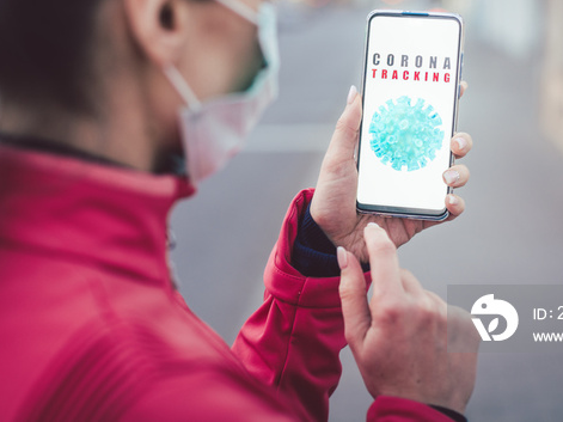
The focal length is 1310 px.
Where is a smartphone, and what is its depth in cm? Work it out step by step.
Pixel: (408, 114)
Endpoints: (398, 214), (417, 13)
Size in the image = √((417 - 398)² + (214 - 13)²) = 202 px
True size ≈ 15.7 cm
Distance from the camera = focal length · true size / size in the image = 1310 · 15.7 / 202 = 101.8 cm
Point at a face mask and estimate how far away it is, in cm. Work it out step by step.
Pixel: (228, 109)
Endpoints: (195, 183), (248, 6)
Size in the image = √((248 - 195)² + (183 - 6)²) = 185 px
True size ≈ 12.8 cm
Distance from the camera = focal length · true size / size in the image = 1310 · 12.8 / 185 = 90.6 cm
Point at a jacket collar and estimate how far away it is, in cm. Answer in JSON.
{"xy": [69, 207], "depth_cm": 76.5}
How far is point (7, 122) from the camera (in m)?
0.792
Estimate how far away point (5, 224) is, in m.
0.758
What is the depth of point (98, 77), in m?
0.788
